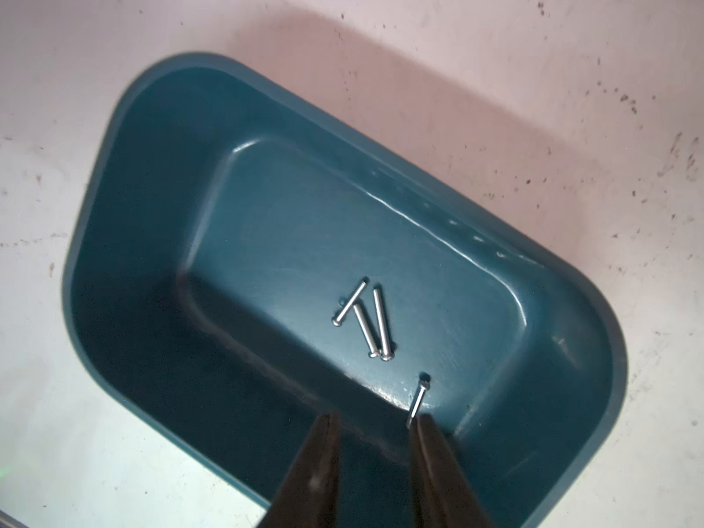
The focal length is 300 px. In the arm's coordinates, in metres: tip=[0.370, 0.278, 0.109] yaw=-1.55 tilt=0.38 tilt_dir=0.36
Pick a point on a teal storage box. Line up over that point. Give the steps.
Teal storage box: at (292, 214)
Spot straight below the gripper: (405, 331)
Gap right in the image ≈ -0.074 m
Gap up in the image ≈ 0.070 m
Image right, in the arm's axes = (cos(yaw), sin(yaw)) = (cos(-1.55), sin(-1.55)) = (0.021, -1.000)
Image up, in the arm's axes = (-sin(yaw), cos(yaw)) = (1.000, 0.021)
Move = gap right × image right + gap up × image up = -0.074 × (0.021, -1.000) + 0.070 × (1.000, 0.021) = (0.068, 0.075) m
Target = tip + move = (0.370, 0.278) + (0.068, 0.075) = (0.438, 0.353) m
Distance to move = √(0.068² + 0.075²) = 0.101 m
Lined up to begin with (within 0.02 m)? 0.101 ≥ 0.02, so no
